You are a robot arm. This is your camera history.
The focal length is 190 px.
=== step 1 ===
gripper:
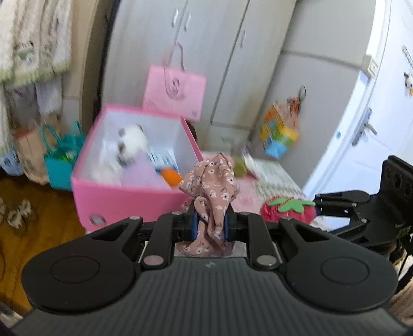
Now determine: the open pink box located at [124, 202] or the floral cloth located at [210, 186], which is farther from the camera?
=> the open pink box
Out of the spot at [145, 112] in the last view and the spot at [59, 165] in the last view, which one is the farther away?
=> the spot at [59, 165] in the last view
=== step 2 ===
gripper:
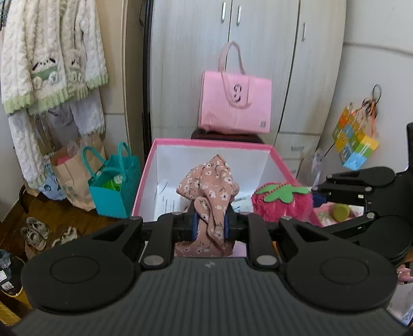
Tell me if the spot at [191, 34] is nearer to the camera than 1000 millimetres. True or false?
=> true
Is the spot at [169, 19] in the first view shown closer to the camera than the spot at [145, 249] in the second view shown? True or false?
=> false
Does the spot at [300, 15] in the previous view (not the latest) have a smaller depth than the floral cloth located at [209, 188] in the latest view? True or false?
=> false
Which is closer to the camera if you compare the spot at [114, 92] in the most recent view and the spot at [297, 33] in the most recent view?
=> the spot at [297, 33] in the most recent view
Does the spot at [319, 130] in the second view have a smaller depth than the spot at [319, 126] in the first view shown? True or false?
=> false
